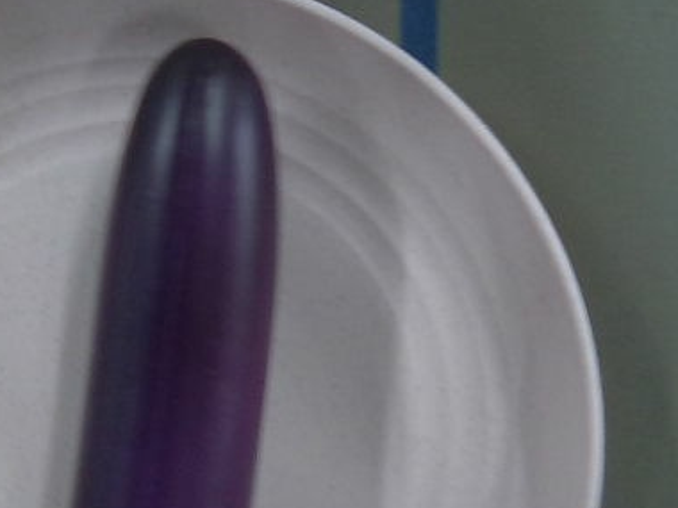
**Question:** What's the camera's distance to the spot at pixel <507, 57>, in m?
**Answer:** 0.221 metres

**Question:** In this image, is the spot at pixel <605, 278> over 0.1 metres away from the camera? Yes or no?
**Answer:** yes

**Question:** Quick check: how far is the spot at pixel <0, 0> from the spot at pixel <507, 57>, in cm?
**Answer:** 12.5 centimetres

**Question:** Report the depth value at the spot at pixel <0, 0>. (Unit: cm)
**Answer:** 19.3 centimetres

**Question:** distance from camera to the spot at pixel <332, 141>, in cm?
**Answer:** 21.7 centimetres

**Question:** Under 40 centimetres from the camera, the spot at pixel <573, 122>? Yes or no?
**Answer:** yes

